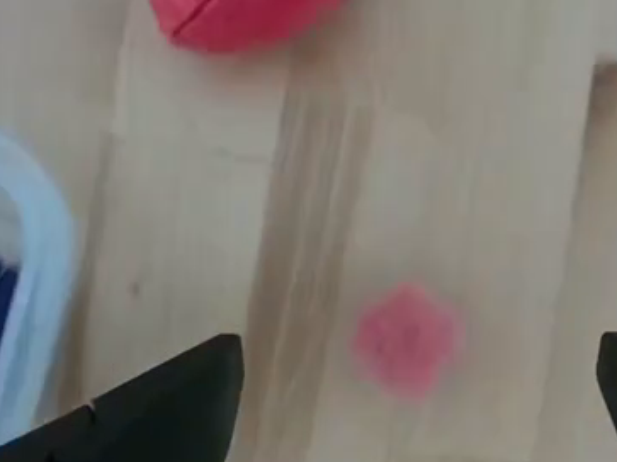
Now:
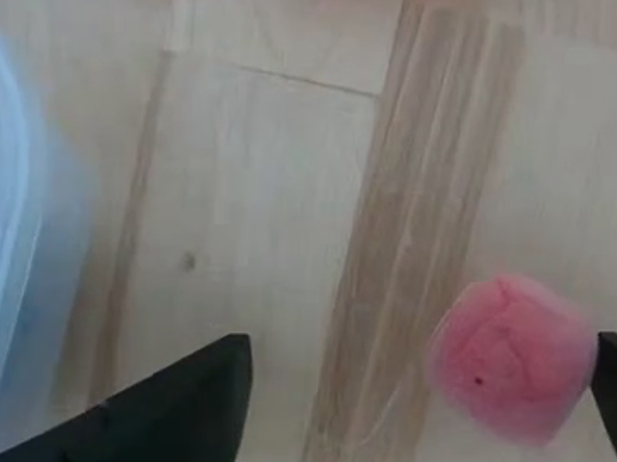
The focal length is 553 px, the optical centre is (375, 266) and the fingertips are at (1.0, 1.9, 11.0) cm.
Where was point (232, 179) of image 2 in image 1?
[165, 225]
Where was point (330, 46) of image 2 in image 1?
[234, 125]
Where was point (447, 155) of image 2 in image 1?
[324, 200]
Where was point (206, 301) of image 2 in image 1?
[151, 317]
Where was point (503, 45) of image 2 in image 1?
[359, 121]
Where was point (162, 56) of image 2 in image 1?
[108, 138]
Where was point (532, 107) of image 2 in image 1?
[382, 164]
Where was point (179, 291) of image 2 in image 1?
[129, 311]
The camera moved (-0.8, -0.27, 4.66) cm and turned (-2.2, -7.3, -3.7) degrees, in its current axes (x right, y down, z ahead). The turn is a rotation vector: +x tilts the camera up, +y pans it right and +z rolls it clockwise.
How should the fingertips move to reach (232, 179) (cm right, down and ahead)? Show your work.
In image 1: (165, 225)
Lens distortion: small
With the camera's turn undone = (165, 225) rotated by (2.2, 7.3, 3.7) degrees = (245, 195)
Shift in y = 195 − 179 = 16 px
Pixels from centre = 195 − 266 = -71 px
Depth = (focal length × move down − pixels from centre × move ahead) ÷ shift = (553 × (-0.27) − (-71) × 4.66) ÷ 16 = (-149.31 − (-330.86)) ÷ 16 = 181.55 ÷ 16 = 11.3 cm
Right of the camera = (x − centre x) × depth ÷ focal length = (232 − 375) × 11.3 ÷ 553 = -2.9 cm
Down from the camera = (y − centre y) × depth ÷ focal length = (179 − 266) × 11.3 ÷ 553 = -1.8 cm
Offset = (right, down, depth) − fingertips = (-2.9, -1.8, 11.3) − (1.0, 1.9, 11.0) = (-3.9, -3.7, 0.3) cm
Between the fingers? no
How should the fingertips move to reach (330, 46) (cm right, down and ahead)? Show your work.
In image 1: (234, 125)
Lens distortion: small
With the camera's turn undone = (234, 125) rotated by (2.2, 7.3, 3.7) degrees = (316, 99)
Shift in y = 99 − 46 = 53 px
Pixels from centre = 99 − 266 = -167 px
Depth = (focal length × move down − pixels from centre × move ahead) ÷ shift = (553 × (-0.27) − (-167) × 4.66) ÷ 53 = (-149.31 − (-778.22)) ÷ 53 = 628.91 ÷ 53 = 11.9 cm
Right of the camera = (x − centre x) × depth ÷ focal length = (330 − 375) × 11.9 ÷ 553 = -1.0 cm
Down from the camera = (y − centre y) × depth ÷ focal length = (46 − 266) × 11.9 ÷ 553 = -4.7 cm
Offset = (right, down, depth) − fingertips = (-1.0, -4.7, 11.9) − (1.0, 1.9, 11.0) = (-2.0, -6.6, 0.9) cm
Between the fingers? no
